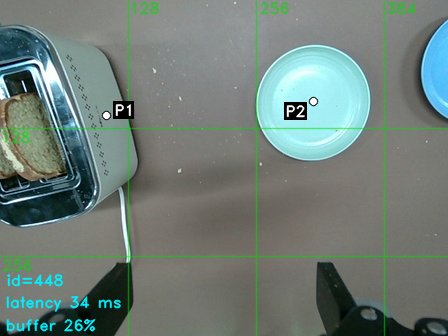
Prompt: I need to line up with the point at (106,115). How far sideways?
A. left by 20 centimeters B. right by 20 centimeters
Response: A

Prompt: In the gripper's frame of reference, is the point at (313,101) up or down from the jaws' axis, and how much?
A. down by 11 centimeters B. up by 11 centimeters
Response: B

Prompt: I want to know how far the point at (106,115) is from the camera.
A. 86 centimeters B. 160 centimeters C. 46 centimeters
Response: C

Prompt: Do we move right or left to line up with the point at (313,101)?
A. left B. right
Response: B

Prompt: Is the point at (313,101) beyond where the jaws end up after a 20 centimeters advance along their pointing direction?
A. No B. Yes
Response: B

